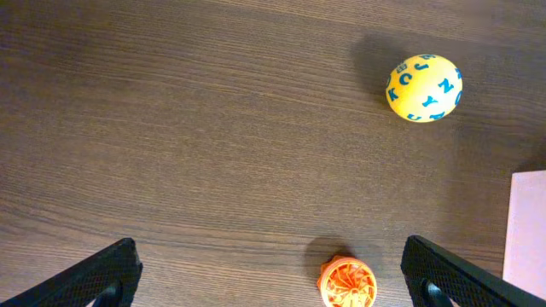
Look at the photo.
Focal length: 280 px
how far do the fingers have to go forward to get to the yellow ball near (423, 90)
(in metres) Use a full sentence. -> The yellow ball near (423, 90) lies ahead of the gripper tips, along the gripper axis, by 0.176 m.
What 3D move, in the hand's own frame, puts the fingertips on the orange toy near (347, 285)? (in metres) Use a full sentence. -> It's 0.066 m right, 0.142 m down and 0.100 m forward in the gripper's frame.
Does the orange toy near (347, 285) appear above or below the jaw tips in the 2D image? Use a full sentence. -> The orange toy near (347, 285) appears below the jaw tips in the 2D image.
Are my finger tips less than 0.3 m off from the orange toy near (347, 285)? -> Yes.
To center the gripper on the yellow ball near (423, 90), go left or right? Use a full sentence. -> To grasp the yellow ball near (423, 90), the jaws have to slide right.
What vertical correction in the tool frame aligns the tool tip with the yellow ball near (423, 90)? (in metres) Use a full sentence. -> On the wrist cam picture, the yellow ball near (423, 90) is away from where the fingers aim, vertically, by 0.015 m up.
